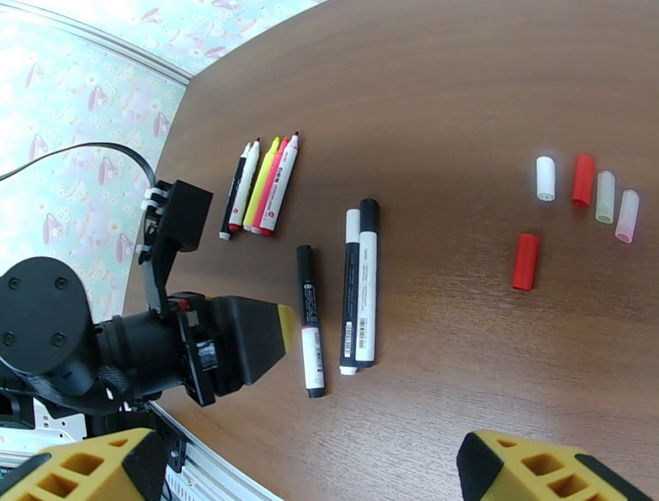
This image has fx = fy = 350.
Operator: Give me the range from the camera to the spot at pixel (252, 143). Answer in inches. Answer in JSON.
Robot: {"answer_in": 18}
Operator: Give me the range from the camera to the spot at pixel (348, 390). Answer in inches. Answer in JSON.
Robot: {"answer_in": 11}
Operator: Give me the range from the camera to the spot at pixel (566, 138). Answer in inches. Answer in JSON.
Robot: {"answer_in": 8}
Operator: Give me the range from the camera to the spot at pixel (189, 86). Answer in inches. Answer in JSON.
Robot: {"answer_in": 28}
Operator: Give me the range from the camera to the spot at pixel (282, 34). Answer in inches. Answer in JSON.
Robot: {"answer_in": 19}
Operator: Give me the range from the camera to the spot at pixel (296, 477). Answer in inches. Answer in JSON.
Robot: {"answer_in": 12}
